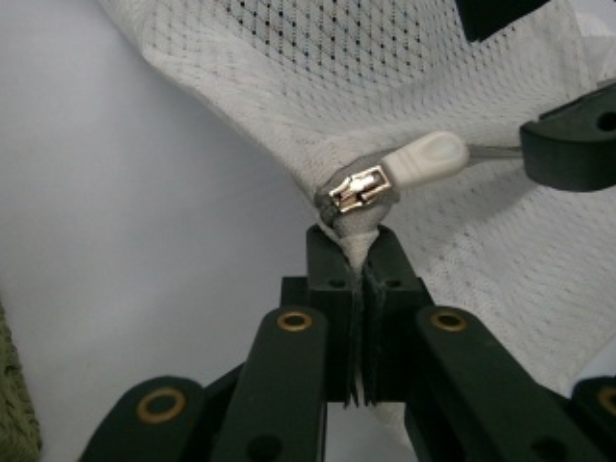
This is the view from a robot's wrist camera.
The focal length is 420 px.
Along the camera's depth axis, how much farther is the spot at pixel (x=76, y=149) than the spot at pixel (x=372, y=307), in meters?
0.103
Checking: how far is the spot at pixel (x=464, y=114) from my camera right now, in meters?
0.216
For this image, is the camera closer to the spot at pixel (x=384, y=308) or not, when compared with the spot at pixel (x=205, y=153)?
Yep
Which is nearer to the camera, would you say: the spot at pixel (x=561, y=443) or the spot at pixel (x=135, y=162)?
spot at pixel (x=561, y=443)
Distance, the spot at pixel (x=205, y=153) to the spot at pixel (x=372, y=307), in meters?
0.136
